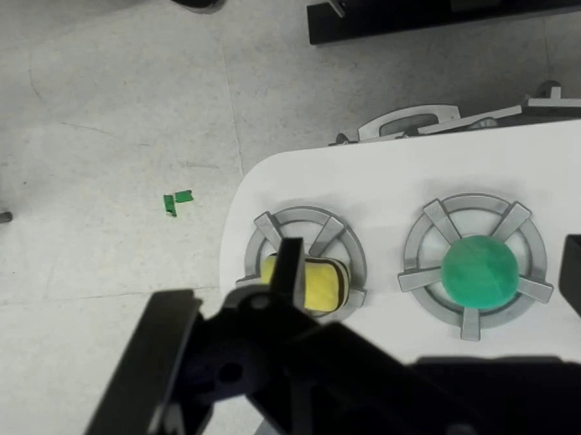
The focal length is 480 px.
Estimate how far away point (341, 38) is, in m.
0.91
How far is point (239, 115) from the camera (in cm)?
101.4
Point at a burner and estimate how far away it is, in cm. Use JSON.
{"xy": [469, 215], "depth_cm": 47.4}
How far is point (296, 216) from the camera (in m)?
0.51
